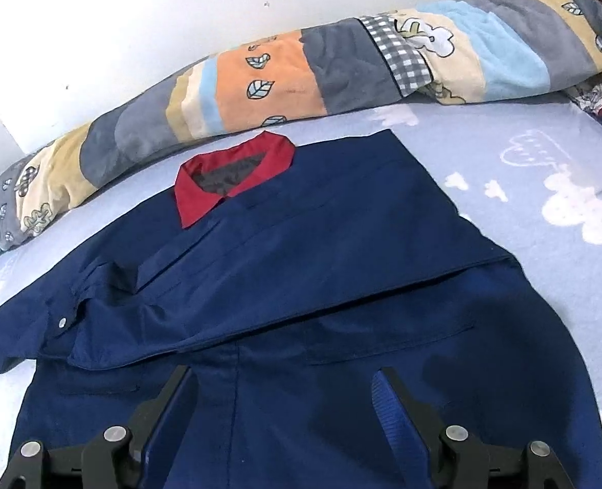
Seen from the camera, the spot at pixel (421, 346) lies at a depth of 20 centimeters.
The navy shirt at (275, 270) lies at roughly 28 centimeters from the camera.
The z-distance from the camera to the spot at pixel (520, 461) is 6 centimeters.
